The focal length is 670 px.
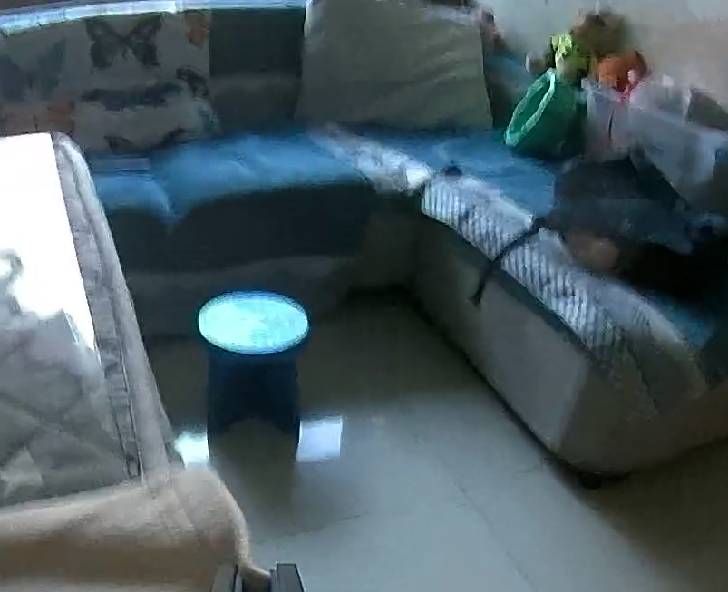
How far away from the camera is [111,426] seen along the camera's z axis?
0.246 meters

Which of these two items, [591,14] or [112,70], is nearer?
[112,70]

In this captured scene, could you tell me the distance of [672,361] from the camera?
104.7 cm

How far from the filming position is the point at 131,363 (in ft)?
0.931

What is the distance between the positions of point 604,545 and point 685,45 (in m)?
1.379

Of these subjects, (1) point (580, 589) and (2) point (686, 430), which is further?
(2) point (686, 430)

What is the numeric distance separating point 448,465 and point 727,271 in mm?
724

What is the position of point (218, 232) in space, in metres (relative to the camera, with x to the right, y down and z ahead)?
(-0.314, -0.143, 1.450)

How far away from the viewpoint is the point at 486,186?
154.9 centimetres

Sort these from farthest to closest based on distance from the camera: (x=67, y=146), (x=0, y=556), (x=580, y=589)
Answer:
(x=580, y=589), (x=67, y=146), (x=0, y=556)

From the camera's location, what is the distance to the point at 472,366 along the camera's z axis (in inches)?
59.98

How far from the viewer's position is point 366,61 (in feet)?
6.608

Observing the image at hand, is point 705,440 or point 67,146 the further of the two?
point 705,440

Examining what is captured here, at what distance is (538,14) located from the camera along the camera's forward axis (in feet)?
7.206

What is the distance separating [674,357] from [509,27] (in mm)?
1703

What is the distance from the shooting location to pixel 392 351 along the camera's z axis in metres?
1.571

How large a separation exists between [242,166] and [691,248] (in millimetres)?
1011

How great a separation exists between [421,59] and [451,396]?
1143mm

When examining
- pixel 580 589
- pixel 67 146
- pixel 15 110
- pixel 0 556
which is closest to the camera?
pixel 0 556

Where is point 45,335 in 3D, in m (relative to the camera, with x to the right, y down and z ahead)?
(-0.152, 0.016, 0.298)

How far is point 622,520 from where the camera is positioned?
1.182 m

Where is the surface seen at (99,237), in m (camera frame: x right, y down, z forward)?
(-0.164, -0.040, 0.401)

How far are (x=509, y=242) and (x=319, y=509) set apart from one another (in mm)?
643
